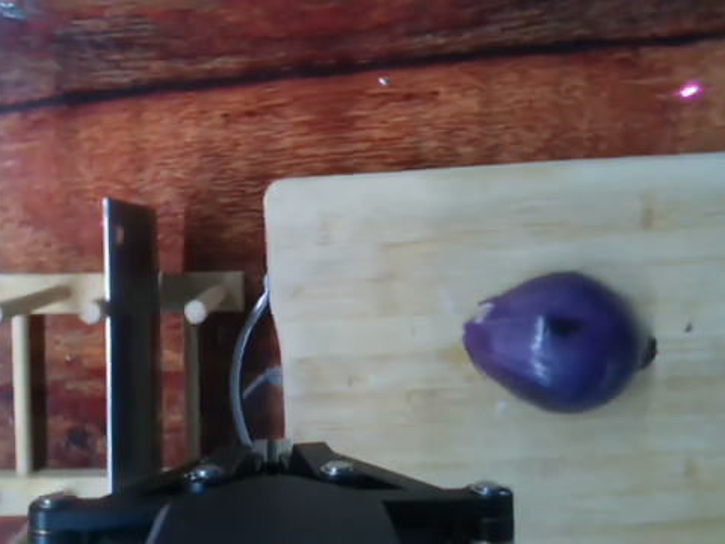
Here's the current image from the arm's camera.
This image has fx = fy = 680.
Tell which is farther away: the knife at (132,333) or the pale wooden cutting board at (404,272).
pale wooden cutting board
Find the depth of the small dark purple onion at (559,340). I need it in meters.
0.341
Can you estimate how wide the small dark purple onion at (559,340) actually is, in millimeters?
72
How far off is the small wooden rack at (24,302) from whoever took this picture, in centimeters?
30.9
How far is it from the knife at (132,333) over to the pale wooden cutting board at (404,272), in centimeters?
14.8
